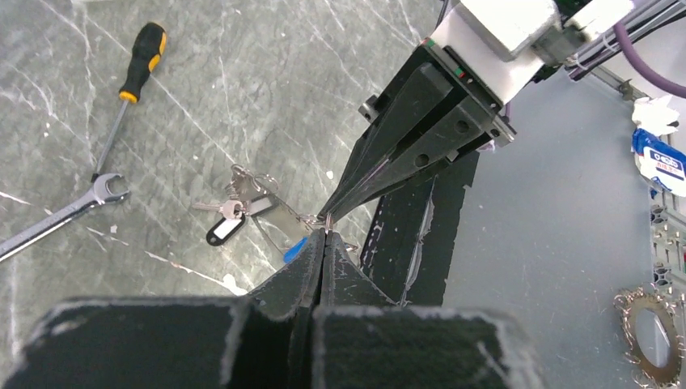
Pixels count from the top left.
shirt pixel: shirt not found
